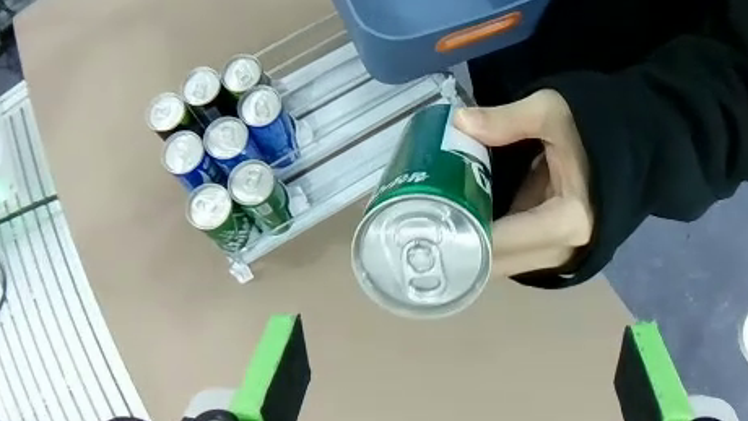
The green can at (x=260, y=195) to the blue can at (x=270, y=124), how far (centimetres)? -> 8.8 cm.
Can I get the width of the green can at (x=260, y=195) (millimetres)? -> 50 mm.
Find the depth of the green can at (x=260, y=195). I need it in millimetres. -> 600 mm.
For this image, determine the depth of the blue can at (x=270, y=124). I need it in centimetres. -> 63.9 cm.
